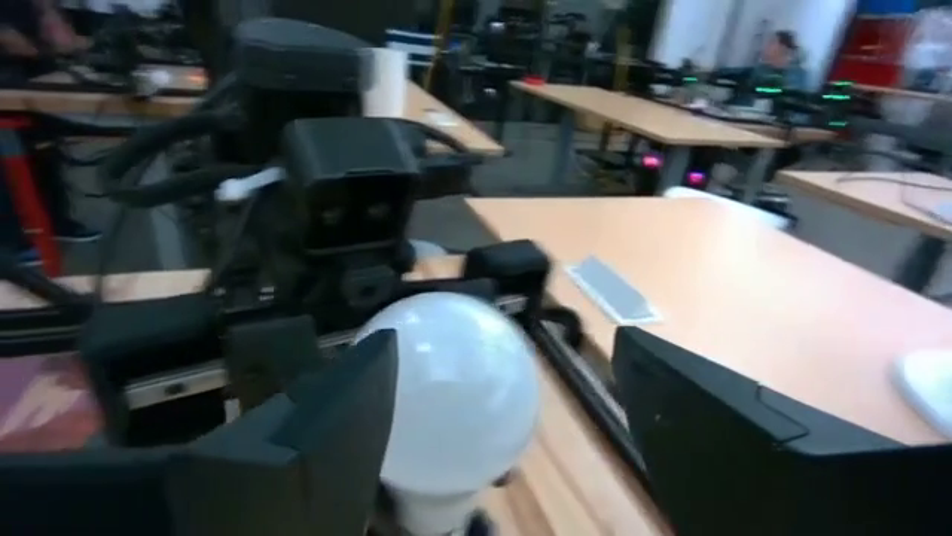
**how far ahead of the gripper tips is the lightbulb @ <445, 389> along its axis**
approximately 1.4cm

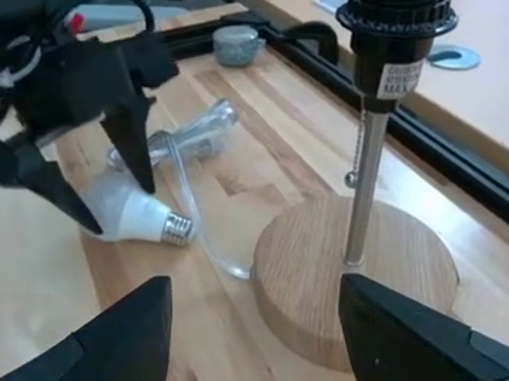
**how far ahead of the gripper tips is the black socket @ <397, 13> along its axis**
approximately 11.6cm

